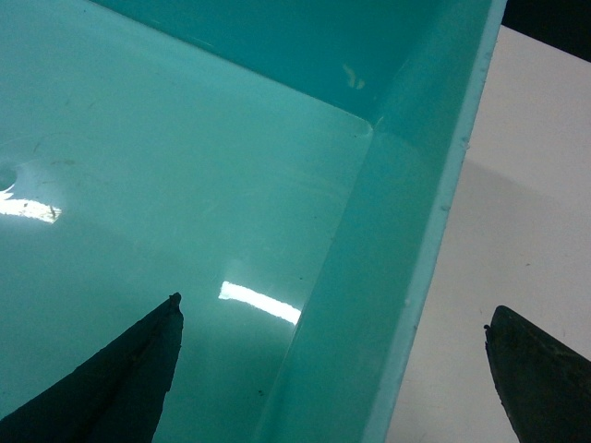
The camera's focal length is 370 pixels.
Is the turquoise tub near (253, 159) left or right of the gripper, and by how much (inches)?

Left 1.4 in

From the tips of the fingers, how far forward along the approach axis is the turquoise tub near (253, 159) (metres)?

0.108 m

